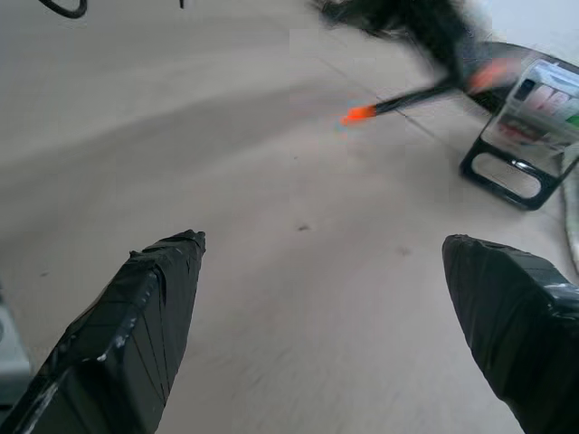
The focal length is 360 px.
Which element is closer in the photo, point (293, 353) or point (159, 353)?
point (159, 353)

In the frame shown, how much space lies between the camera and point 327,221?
0.268 m

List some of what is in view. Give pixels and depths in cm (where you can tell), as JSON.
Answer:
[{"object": "holder", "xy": [524, 136], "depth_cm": 32.5}, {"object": "pen", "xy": [398, 100]}]

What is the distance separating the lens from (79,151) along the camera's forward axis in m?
0.270

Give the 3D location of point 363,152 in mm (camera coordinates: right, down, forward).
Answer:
(74, -60, 334)

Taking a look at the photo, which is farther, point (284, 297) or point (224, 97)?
point (224, 97)

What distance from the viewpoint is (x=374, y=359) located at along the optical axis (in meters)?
0.202

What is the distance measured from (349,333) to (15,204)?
0.226m

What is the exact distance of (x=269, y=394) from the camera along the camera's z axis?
0.179 m

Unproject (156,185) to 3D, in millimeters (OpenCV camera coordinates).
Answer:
(-94, -22, 260)

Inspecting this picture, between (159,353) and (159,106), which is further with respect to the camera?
(159,106)

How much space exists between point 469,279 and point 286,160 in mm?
233

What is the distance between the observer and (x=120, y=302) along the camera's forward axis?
64mm

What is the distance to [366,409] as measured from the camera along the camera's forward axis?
18.3cm

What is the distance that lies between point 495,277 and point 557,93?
0.282 m

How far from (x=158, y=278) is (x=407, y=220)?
247 mm

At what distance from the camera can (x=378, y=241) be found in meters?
0.263

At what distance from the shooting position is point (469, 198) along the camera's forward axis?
1.054 feet
